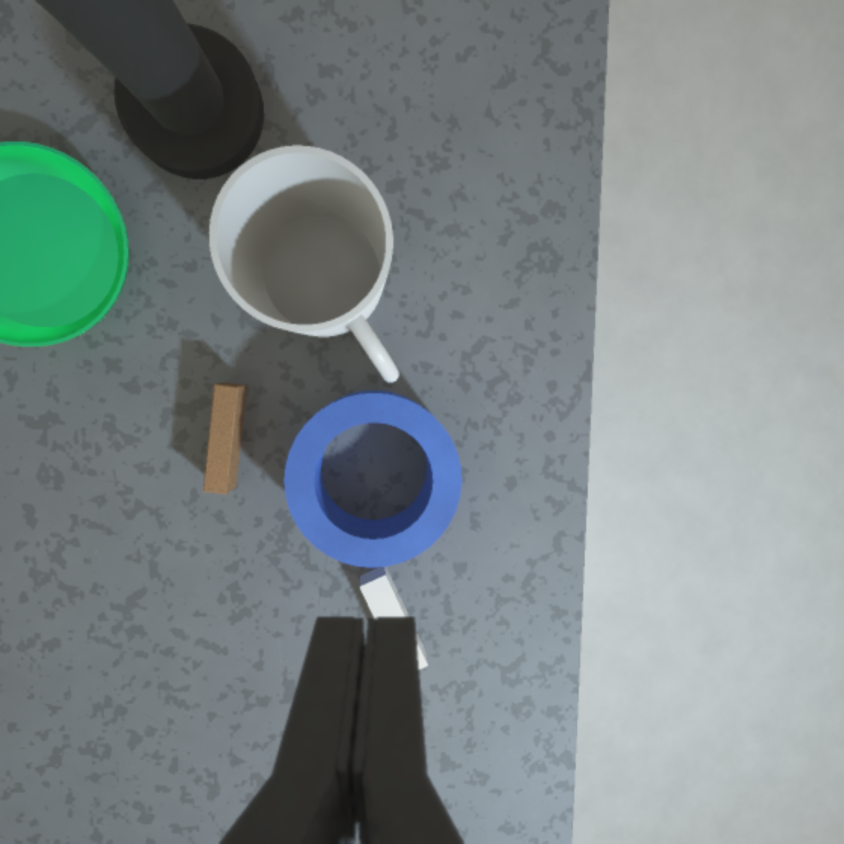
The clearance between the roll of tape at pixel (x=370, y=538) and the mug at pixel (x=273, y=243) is 9mm.
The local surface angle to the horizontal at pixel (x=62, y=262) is 0°.
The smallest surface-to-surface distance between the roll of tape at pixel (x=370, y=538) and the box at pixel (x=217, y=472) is 39mm.
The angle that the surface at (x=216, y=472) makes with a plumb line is 90°.
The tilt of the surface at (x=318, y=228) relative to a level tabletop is 0°.
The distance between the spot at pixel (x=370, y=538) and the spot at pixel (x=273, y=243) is 209mm.
